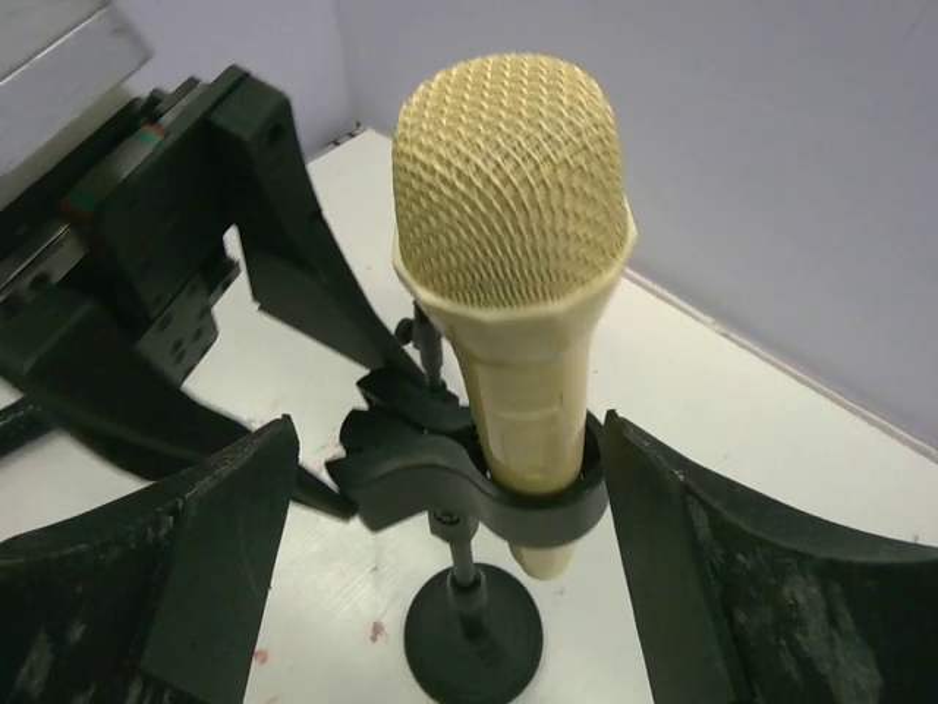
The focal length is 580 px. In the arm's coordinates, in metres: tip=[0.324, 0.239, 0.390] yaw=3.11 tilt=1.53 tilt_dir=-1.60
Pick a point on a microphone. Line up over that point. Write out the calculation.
Microphone: pixel (516, 235)
Spot straight below the gripper: (453, 676)
Offset right in the picture: about 0.014 m
Offset up in the picture: about 0.008 m
Picture right, in the arm's axes = (cos(yaw), sin(yaw)) = (cos(3.11), sin(3.11)) = (-1.000, 0.032)
Picture up, in the arm's axes = (-sin(yaw), cos(yaw)) = (-0.032, -1.000)
Move = offset right * picture right + offset up * picture up = 0.014 * (-1.000, 0.032) + 0.008 * (-0.032, -1.000) = (-0.014, -0.008) m
Target = tip + move = (0.324, 0.239) + (-0.014, -0.008) = (0.310, 0.231) m
Length of the move = sqrt((-0.014)^2 + (-0.008)^2) = 0.016 m
Lined up already (within 0.02 m)? 0.016 < 0.02, so yes
